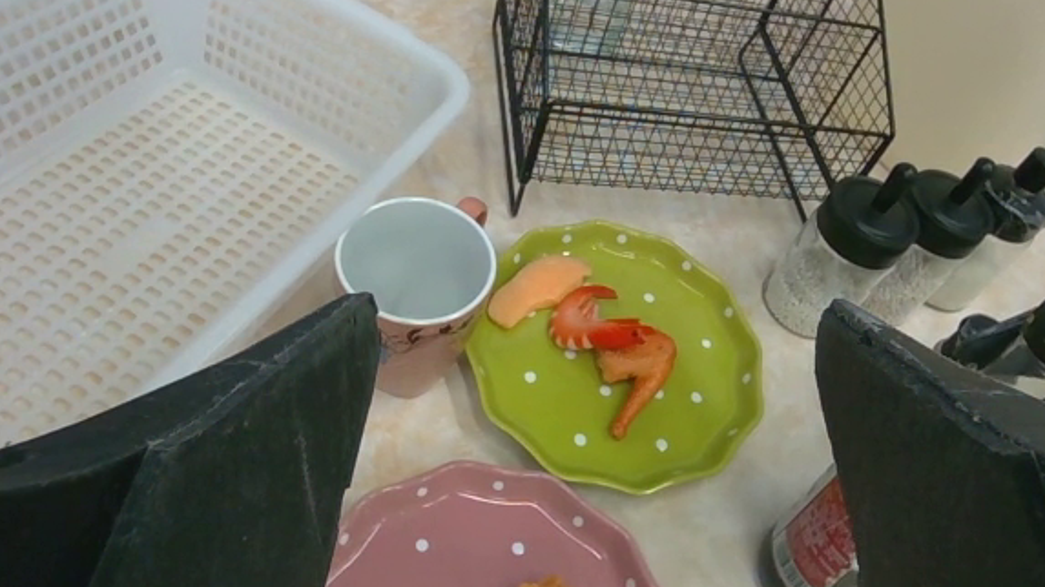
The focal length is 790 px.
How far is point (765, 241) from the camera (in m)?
0.62
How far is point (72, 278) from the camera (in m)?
0.46
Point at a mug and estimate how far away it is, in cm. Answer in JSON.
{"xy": [413, 252], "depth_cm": 44.9}
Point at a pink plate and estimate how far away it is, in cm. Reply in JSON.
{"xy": [476, 527], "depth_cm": 41.7}
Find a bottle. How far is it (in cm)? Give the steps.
Location: (858, 234)
Edge pixels: (813, 216), (882, 276)
Span in pixels = √((882 - 813)² + (276 - 216)²) = 91 px
Actual span ≈ 5.8 cm
Distance from the camera = focal length · actual span / span in pixels = 790 · 5.8 / 91 = 50.4 cm
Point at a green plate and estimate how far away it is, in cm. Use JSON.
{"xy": [546, 400], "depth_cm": 47.7}
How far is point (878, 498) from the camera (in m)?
0.12
